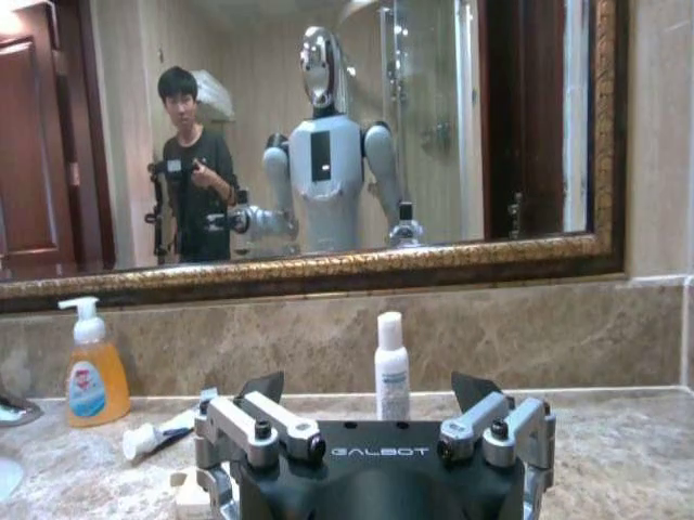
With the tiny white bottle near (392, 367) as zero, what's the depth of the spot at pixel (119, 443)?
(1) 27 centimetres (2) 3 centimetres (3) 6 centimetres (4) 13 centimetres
(4) 13 centimetres
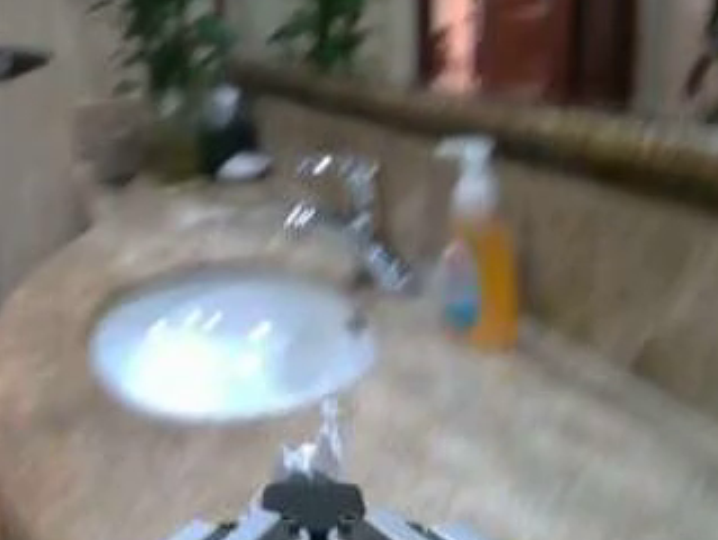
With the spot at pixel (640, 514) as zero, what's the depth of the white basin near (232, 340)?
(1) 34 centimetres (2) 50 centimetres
(1) 34 centimetres
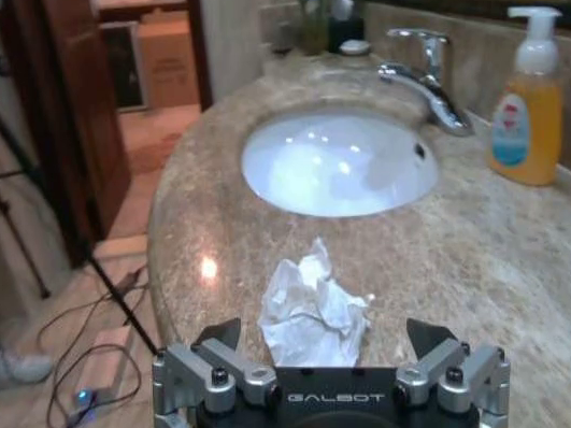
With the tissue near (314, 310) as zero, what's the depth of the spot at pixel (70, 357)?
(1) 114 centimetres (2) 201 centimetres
(1) 114 centimetres
